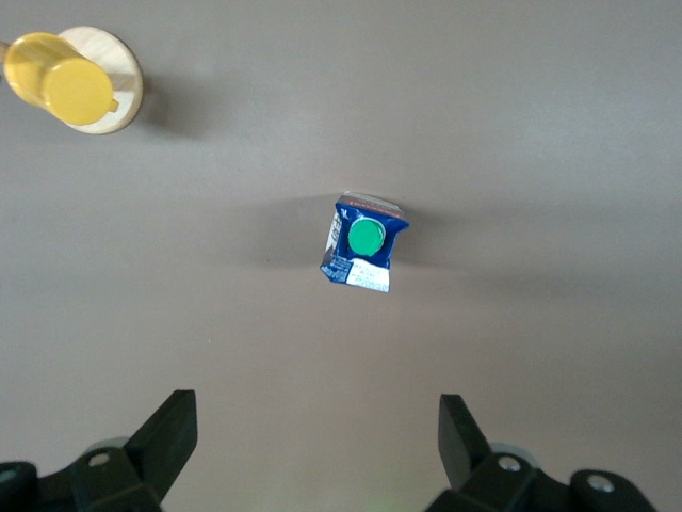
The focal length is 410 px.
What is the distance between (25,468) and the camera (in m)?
0.100

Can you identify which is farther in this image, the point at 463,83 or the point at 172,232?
the point at 172,232

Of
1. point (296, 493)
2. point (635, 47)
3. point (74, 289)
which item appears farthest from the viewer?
point (296, 493)

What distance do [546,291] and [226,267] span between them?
451 mm

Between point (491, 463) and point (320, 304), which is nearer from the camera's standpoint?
point (491, 463)

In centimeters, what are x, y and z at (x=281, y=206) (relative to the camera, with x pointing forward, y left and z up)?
(56.7, 8.6, 7.4)

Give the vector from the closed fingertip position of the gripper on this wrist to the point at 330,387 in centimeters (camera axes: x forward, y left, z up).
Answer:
(45.4, 1.0, -12.8)

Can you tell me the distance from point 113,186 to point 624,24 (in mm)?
694

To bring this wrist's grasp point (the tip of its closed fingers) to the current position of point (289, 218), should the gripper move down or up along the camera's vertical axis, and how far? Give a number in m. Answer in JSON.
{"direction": "up", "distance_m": 0.121}

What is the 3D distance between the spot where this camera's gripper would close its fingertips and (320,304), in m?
0.430

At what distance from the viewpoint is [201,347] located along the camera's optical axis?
61.5cm

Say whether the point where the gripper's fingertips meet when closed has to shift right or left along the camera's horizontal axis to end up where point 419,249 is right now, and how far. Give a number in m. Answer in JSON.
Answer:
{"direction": "right", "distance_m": 0.114}

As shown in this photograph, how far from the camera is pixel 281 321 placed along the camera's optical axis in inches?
23.67

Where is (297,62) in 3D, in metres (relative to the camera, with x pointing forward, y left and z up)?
(0.528, 0.060, 0.255)

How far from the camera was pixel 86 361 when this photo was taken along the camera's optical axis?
628 millimetres

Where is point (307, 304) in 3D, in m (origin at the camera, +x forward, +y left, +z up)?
(0.594, 0.053, -0.063)

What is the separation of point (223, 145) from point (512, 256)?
16.57 inches

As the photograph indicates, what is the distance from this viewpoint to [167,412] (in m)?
0.131

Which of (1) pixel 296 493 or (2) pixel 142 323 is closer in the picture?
(2) pixel 142 323

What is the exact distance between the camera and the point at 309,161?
1.815 ft

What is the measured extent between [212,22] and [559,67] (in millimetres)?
444

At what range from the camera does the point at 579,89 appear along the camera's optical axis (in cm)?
51.9

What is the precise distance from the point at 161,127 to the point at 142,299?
24.6 cm

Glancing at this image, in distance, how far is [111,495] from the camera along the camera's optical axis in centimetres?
8.6

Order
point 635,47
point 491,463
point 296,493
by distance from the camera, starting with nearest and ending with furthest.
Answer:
point 491,463 → point 635,47 → point 296,493

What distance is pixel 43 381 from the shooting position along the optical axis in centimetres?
63.8

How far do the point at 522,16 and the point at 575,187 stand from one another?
0.738 ft
